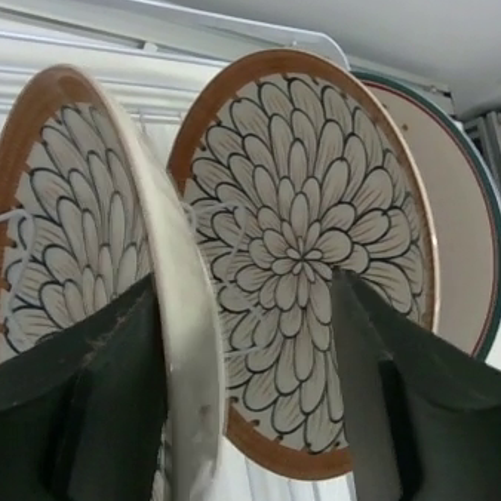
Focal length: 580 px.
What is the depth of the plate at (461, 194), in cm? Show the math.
Physical span: about 12.6 cm
Edge pixels: (414, 91), (491, 340)
Apparent span = sqrt((491 - 414)^2 + (340 - 91)^2) = 261 px
Depth = focal length * physical span / apparent span = 580 * 12.6 / 261 = 28.0 cm
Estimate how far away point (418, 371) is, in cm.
8.0
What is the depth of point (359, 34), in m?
0.59
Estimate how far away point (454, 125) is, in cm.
27.6
